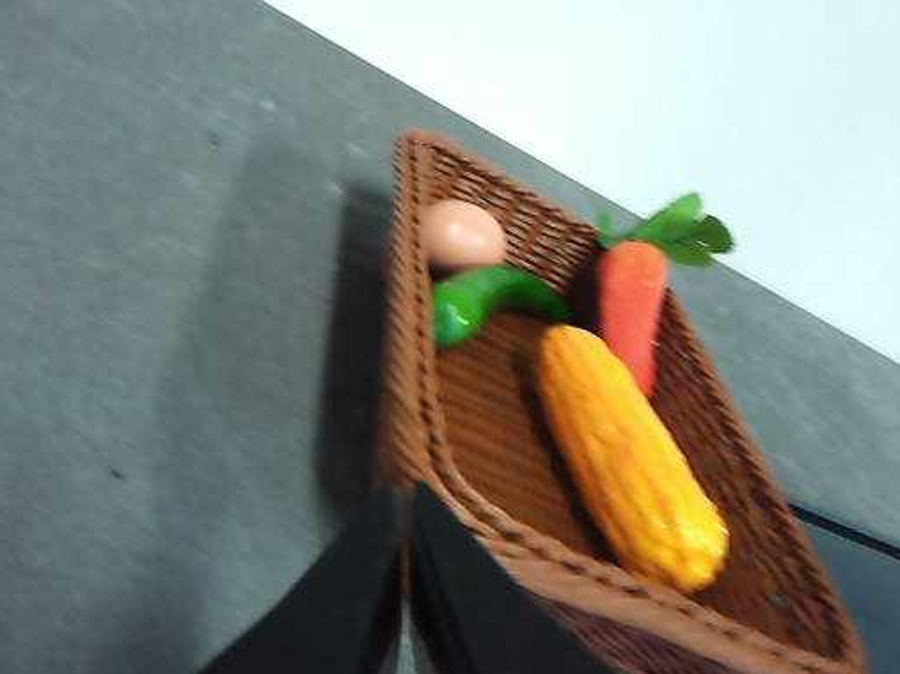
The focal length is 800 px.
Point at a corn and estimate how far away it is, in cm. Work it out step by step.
Location: (632, 460)
Edge pixels: (543, 336), (699, 585)
Size in the image = sqrt((699 - 543)**2 + (585 - 336)**2) = 294 px
Physical size ~ 13.3 cm
Depth = focal length * physical size / size in the image = 800 * 13.3 / 294 = 36.2 cm
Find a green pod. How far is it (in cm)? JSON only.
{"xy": [485, 302], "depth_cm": 39.4}
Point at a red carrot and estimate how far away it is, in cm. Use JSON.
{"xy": [632, 309], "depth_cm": 43.7}
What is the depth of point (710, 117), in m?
0.77
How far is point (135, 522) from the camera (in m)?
0.24
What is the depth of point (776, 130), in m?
0.79
